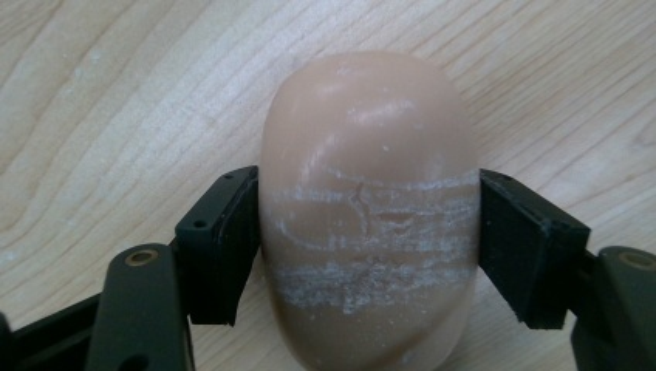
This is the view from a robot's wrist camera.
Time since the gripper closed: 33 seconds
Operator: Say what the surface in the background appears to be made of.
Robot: Light wood or wood-effect laminate
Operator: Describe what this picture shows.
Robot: A smooth, rounded tan object with whitish scuff marks is held between two black gripper fingers above a pale wood-grain surface.
Operator: Need to know if the surface at 70,102 is further from the camera than the soap at 367,203.
Robot: Yep
Operator: Where along the depth axis is the desk at 116,93, counting from the camera? Round it.
Robot: 10 centimeters.
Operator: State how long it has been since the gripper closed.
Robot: It has been 33 seconds since the gripper closed.
